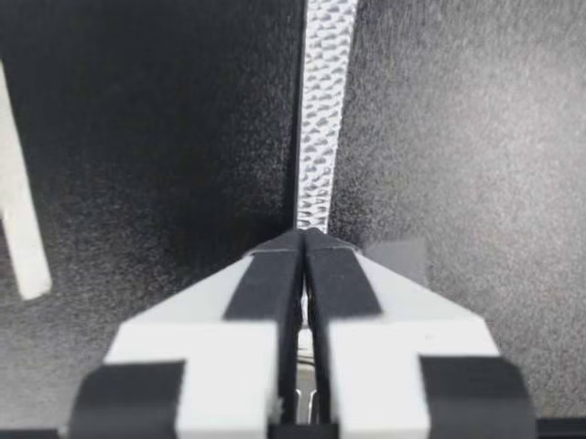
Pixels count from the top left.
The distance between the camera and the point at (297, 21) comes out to 16.1 centimeters.
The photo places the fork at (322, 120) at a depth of 16.5 centimeters.
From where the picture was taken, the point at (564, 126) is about 17.5 centimeters away.
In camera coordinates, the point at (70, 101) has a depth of 16.0 centimeters.
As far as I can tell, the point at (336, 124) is 16.6 centimeters from the camera.
